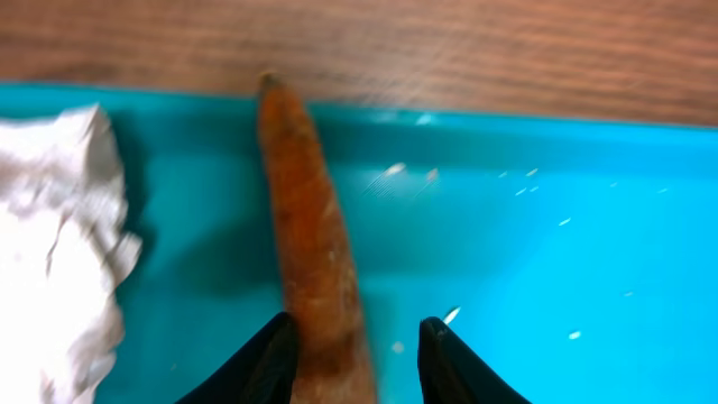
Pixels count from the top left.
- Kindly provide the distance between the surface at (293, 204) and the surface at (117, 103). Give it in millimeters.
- 51mm
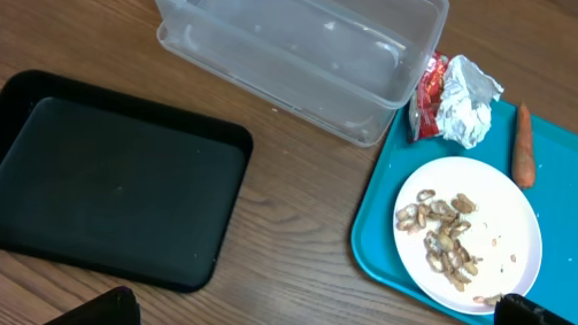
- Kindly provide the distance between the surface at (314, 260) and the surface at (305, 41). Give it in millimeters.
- 296mm
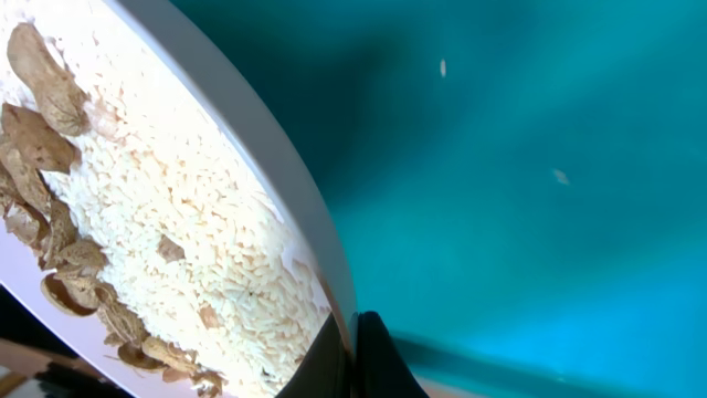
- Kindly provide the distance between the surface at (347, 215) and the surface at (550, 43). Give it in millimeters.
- 115mm
